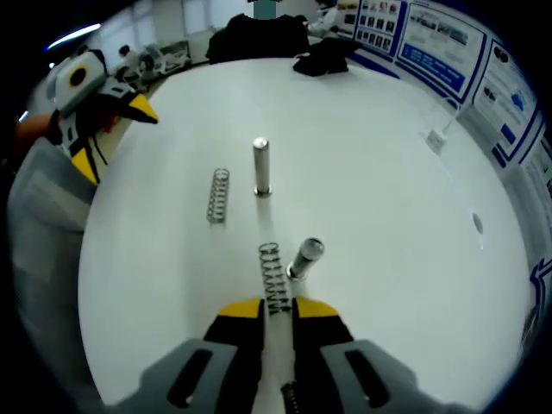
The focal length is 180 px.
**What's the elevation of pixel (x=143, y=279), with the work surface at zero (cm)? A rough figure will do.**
Its height is 0 centimetres.

